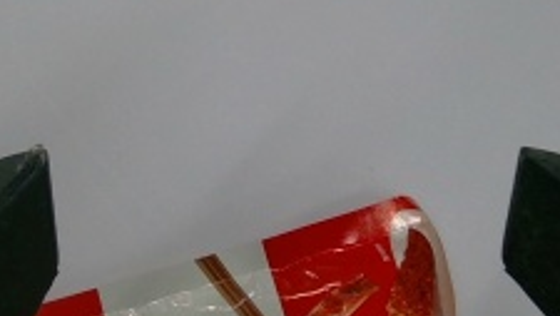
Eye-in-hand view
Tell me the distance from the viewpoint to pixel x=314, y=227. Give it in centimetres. Roughly 18.6 centimetres from the viewpoint.
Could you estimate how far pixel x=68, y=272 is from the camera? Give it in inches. It's 7.5 inches away.
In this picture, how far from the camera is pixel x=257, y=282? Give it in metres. Depth: 0.178 metres.
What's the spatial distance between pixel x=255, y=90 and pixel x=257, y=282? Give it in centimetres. Roughly 8.7 centimetres in a straight line.
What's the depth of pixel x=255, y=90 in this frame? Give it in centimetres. 23.0 centimetres from the camera.
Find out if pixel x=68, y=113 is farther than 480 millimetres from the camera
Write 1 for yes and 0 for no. 0
